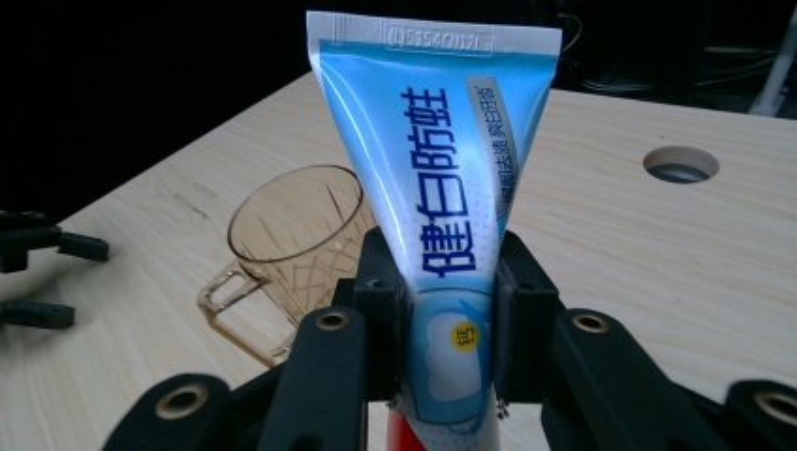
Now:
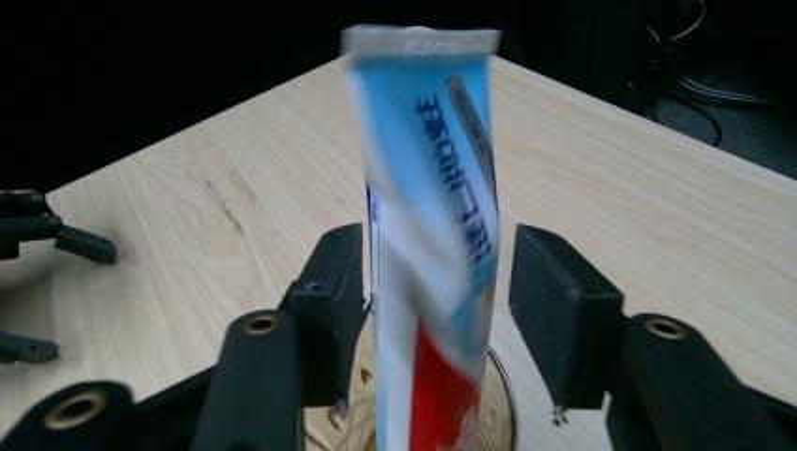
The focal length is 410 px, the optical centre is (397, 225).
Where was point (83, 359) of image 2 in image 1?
[93, 320]
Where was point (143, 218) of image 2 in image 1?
[126, 229]
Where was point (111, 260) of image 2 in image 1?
[104, 256]
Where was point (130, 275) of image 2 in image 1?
[121, 264]
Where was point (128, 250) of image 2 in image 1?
[117, 250]
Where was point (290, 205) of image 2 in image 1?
[243, 193]
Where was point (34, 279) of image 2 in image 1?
[41, 288]
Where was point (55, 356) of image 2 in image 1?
[72, 322]
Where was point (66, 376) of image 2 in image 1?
[81, 334]
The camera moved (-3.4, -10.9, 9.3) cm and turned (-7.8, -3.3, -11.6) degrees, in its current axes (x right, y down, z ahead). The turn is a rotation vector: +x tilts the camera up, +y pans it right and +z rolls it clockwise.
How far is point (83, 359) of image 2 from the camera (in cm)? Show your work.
Match in image 1: (93, 320)
Lens distortion: small
Corrected for the turn = (93, 320) rotated by (7.8, 3.3, 11.6) degrees = (125, 203)
Disparity in y = 203 - 359 = -156 px
Pixels from centre = 203 - 225 = -22 px
Depth = (focal length * move down - pixels from centre * move ahead) / disparity = (410 * (-10.9) - (-22) * 9.3) / (-156) = (-4469 - (-204.6)) / (-156) = -4264.4 / (-156) = 27.3 cm
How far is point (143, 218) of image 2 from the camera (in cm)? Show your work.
Match in image 1: (126, 229)
Lens distortion: small
Corrected for the turn = (126, 229) rotated by (7.8, 3.3, 11.6) degrees = (165, 123)
Disparity in y = 123 - 218 = -95 px
Pixels from centre = 123 - 225 = -102 px
Depth = (focal length * move down - pixels from centre * move ahead) / disparity = (410 * (-10.9) - (-102) * 9.3) / (-95) = (-4469 - (-948.6)) / (-95) = -3520.4 / (-95) = 37.1 cm
